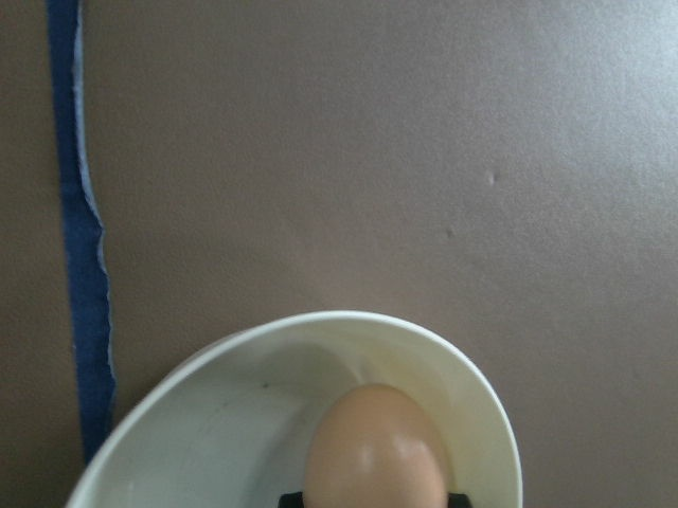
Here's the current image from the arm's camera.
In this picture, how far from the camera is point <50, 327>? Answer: 132 mm
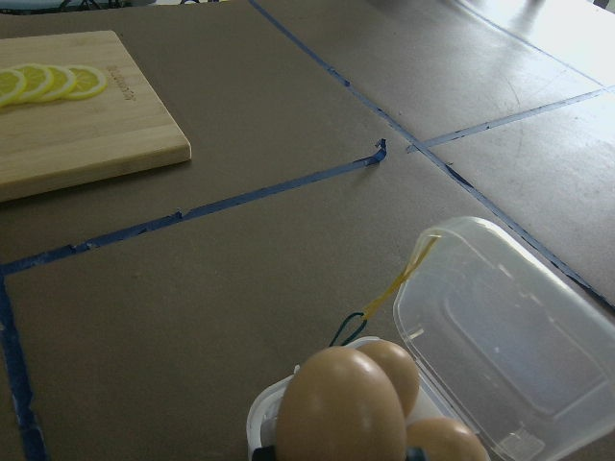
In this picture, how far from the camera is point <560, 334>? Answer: 190 mm
